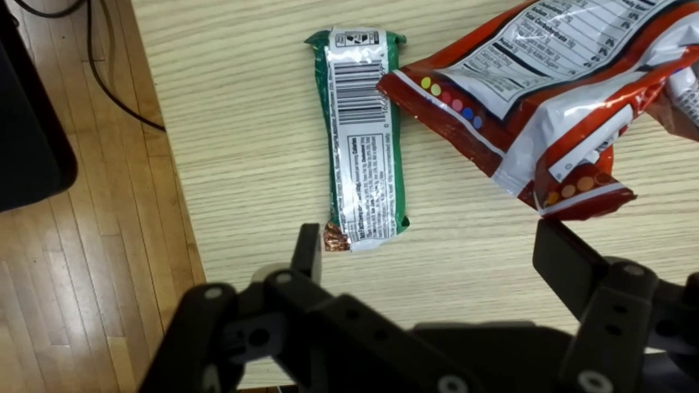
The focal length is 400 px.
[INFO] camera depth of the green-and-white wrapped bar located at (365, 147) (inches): 8.5
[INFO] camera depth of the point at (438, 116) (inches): 7.4
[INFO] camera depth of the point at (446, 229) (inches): 9.8
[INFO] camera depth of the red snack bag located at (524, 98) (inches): 6.1
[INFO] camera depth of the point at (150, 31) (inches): 9.0
